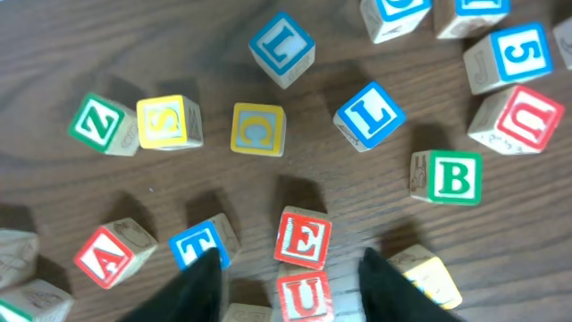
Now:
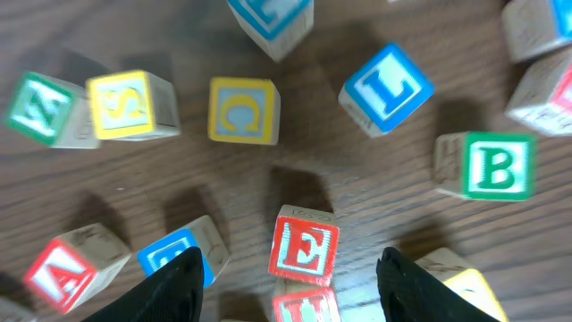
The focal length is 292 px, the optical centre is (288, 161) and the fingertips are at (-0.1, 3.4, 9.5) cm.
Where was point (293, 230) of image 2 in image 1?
[295, 223]
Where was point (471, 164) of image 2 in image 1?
[434, 174]
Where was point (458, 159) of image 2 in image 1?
[425, 171]
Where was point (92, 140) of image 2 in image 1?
[131, 149]
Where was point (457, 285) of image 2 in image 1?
[423, 272]
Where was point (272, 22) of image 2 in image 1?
[282, 61]
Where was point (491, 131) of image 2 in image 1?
[455, 150]
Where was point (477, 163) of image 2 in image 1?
[439, 174]
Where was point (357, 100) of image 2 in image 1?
[347, 123]
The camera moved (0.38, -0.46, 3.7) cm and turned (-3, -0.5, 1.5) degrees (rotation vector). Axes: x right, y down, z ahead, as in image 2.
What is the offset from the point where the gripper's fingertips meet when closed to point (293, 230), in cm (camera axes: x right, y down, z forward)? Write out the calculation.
In image 1: (295, 223)
Lens distortion: small
Corrected for the turn = (295, 223) rotated by (3, 0.5, -1.5) degrees = (299, 207)
Shift in y = 207 - 230 = -23 px
Pixels from centre = 207 - 161 = 46 px
Depth = (focal length * move down - pixels from centre * move ahead) / shift = (292 * (-0.46) - 46 * 3.7) / (-23) = (-134.32 - 170.2) / (-23) = -304.52 / (-23) = 13.2 cm
Right of the camera = (x - centre x) * depth / focal length = (293 - 288) * 13.2 / 292 = 0.2 cm
Down from the camera = (y - centre y) * depth / focal length = (230 - 161) * 13.2 / 292 = 3.1 cm
Offset = (right, down, depth) - fingertips = (0.2, 3.1, 13.2) - (-0.1, 3.4, 9.5) = (0.3, -0.3, 3.7) cm
Is that point where the fingertips would close? no
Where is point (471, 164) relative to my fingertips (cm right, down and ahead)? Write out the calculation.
In image 1: (434, 174)
Lens distortion: small
Corrected for the turn = (434, 174) rotated by (3, 0.5, -1.5) degrees = (437, 155)
Shift in x = 437 - 471 = -34 px
Pixels from centre = 437 - 288 = 149 px
Depth = (focal length * move right - pixels from centre * move ahead) / shift = (292 * 0.38 - 149 * 3.7) / (-34) = (110.96 - 551.3) / (-34) = -440.34 / (-34) = 13.0 cm
Right of the camera = (x - centre x) * depth / focal length = (471 - 288) * 13.0 / 292 = 8.1 cm
Down from the camera = (y - centre y) * depth / focal length = (164 - 161) * 13.0 / 292 = 0.1 cm
Offset = (right, down, depth) - fingertips = (8.1, 0.1, 13.0) - (-0.1, 3.4, 9.5) = (8.2, -3.3, 3.5) cm
Is that point where the fingertips would close? no
